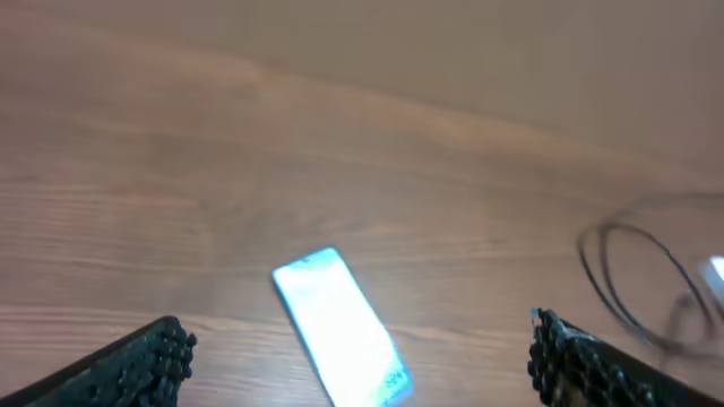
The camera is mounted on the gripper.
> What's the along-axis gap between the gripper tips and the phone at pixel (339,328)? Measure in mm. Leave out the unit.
201
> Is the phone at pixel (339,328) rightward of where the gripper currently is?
Nope.
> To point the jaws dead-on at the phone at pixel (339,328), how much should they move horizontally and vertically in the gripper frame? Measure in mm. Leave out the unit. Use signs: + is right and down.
(-22, 198)
